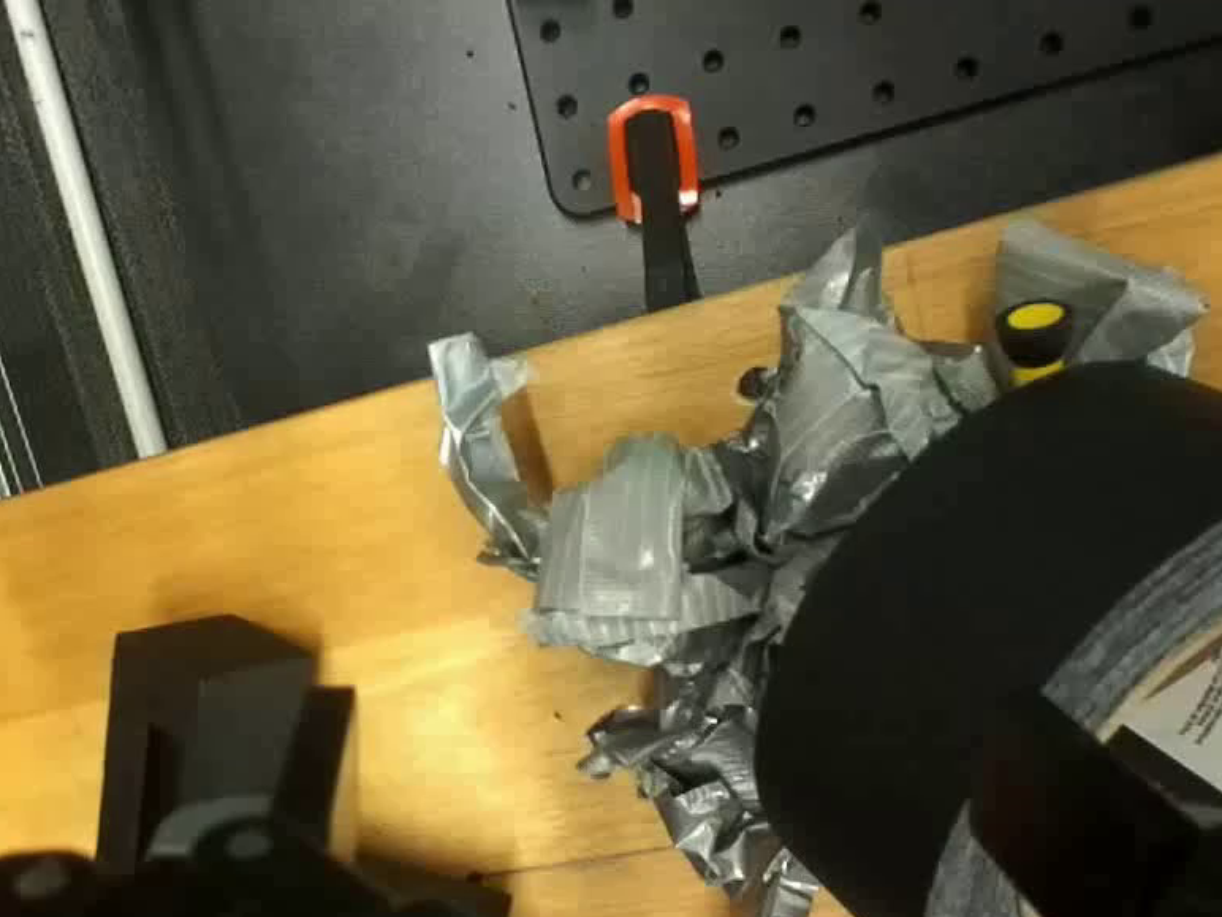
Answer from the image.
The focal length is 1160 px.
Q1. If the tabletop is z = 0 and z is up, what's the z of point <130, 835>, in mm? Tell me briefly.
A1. It's 39 mm up.

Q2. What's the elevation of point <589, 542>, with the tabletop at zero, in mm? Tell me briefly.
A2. It's 62 mm up.

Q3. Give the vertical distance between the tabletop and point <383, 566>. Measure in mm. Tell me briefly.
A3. It's 0 mm up.

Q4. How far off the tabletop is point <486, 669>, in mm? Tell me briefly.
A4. It's 0 mm up.

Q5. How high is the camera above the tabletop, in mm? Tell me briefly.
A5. The camera is at 308 mm.

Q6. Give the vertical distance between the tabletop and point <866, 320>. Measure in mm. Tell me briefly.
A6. It's 47 mm up.

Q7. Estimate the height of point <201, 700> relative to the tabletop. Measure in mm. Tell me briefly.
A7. It's 43 mm up.

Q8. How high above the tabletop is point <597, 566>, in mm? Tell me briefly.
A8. It's 64 mm up.

